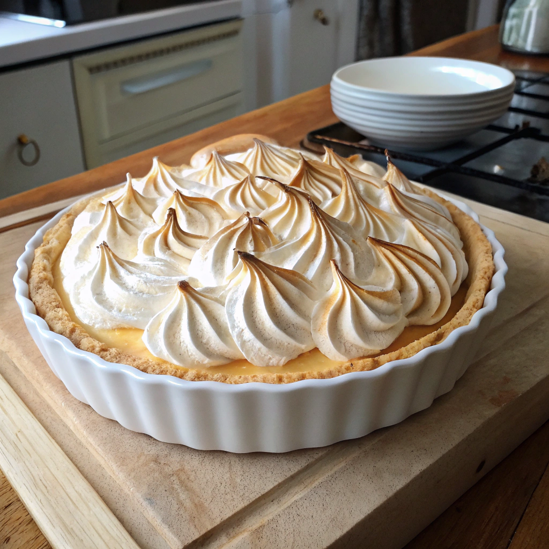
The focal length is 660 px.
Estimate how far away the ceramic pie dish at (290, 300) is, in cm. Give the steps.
Edge pixels: (18, 263), (486, 331)
Actual size ~ 21.5 cm
Apparent size = sqrt((486 - 18)**2 + (331 - 263)**2) = 473 px
Distance from the camera = focal length * actual size / apparent size = 660 * 21.5 / 473 = 30.0 cm
